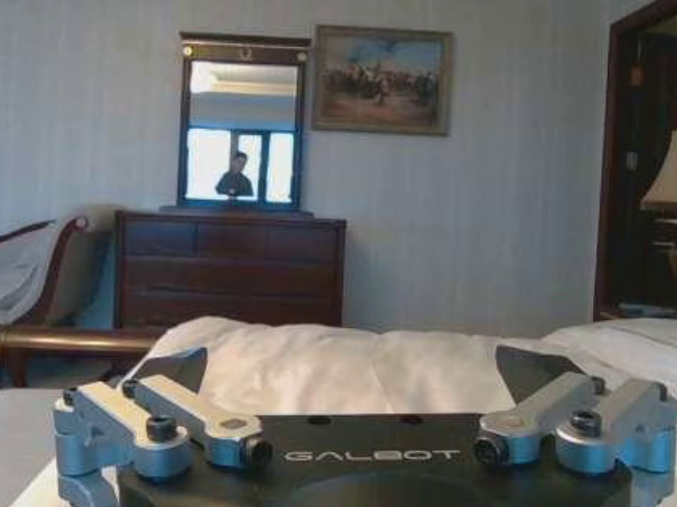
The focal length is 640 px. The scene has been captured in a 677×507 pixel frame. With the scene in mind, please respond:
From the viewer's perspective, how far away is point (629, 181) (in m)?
3.69

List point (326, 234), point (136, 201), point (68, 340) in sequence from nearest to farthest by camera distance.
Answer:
point (68, 340)
point (326, 234)
point (136, 201)

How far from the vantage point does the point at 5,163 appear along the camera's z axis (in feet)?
11.59

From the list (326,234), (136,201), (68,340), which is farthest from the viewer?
(136,201)

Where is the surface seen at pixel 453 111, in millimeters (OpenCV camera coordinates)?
(680, -840, 3737)

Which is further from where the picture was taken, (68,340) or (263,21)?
(263,21)

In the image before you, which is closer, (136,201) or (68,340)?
(68,340)

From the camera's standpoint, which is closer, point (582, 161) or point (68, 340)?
point (68, 340)

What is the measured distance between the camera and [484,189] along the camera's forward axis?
3.79 metres

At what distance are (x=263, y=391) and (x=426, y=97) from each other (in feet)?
9.44

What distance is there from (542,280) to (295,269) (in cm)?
156.4

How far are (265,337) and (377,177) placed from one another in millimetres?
2296

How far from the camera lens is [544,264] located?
151.65 inches

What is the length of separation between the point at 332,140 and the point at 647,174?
1813mm

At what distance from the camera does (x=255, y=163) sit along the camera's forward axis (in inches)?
143.81

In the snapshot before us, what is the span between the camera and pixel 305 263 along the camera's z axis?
10.648ft

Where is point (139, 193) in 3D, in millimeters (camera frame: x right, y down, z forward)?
(-1145, -345, 3613)

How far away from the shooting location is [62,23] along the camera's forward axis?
11.465 ft

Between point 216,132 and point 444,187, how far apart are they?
1366 mm

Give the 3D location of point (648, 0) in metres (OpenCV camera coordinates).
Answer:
(1.671, -1.364, 3.377)

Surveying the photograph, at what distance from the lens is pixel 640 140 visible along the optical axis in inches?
144.84

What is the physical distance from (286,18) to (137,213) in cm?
143.1

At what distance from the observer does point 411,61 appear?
368.6 centimetres
